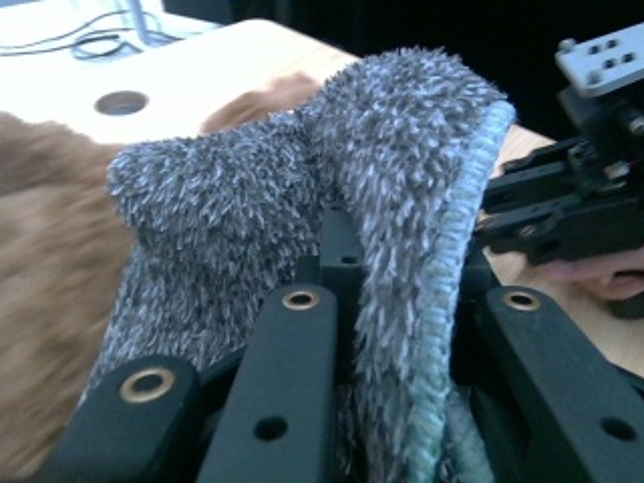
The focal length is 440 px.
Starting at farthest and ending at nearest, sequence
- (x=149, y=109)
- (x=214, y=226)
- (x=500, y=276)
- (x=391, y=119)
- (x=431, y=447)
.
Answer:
(x=149, y=109), (x=500, y=276), (x=214, y=226), (x=391, y=119), (x=431, y=447)

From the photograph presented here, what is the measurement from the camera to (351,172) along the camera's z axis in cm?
9.8

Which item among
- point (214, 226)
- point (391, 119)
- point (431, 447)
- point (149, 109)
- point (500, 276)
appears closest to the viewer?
point (431, 447)

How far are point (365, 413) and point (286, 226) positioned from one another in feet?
0.18

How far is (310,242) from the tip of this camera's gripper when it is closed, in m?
0.02

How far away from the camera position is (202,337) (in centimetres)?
11.7

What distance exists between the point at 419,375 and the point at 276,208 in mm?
64

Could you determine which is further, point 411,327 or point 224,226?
point 224,226

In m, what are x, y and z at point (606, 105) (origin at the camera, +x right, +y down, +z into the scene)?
(0.117, -0.056, 0.169)

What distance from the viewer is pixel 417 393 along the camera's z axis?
0.220ft

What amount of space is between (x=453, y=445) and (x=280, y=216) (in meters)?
0.07

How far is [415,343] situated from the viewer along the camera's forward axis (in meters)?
0.07

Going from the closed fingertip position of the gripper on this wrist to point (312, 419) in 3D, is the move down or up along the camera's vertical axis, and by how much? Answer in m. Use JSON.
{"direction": "down", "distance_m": 0.019}

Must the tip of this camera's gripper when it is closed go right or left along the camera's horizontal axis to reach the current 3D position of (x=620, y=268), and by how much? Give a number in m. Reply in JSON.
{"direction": "right", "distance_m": 0.137}

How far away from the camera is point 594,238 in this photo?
7.74 inches

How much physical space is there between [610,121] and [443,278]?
0.494 ft

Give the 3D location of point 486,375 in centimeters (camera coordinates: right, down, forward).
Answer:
(2.8, 2.3, 7.3)

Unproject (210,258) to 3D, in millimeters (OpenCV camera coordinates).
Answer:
(-29, 4, 118)

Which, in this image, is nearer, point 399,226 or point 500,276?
point 399,226

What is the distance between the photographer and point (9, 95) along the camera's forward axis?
43.8 cm

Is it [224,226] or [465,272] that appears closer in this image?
[465,272]

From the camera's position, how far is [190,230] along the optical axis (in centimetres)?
11.7

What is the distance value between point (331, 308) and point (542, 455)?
37 mm

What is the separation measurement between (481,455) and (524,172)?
0.21 meters

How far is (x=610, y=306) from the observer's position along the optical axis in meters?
0.26

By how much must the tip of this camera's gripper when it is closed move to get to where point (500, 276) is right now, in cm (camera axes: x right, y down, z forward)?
(10.3, 2.2, 18.0)

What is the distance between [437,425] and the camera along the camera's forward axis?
0.217 feet
